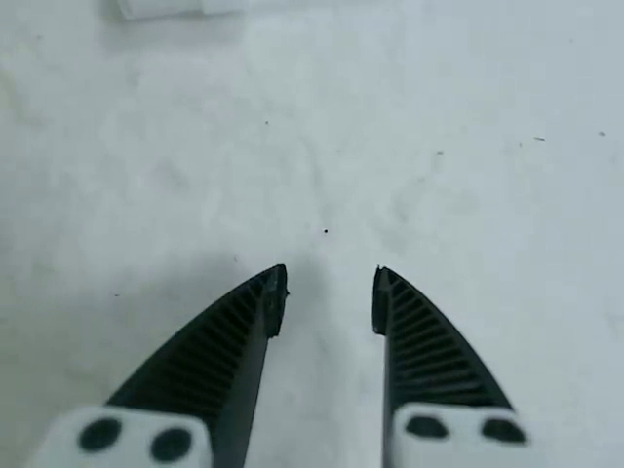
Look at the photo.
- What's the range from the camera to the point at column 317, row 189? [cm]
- About 16.9 centimetres.
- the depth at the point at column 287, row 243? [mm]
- About 163 millimetres.
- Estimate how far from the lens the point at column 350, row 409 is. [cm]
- About 15.3 centimetres.
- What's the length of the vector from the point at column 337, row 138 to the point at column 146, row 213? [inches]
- About 3.0 inches.
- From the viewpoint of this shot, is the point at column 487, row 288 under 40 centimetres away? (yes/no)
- Yes.
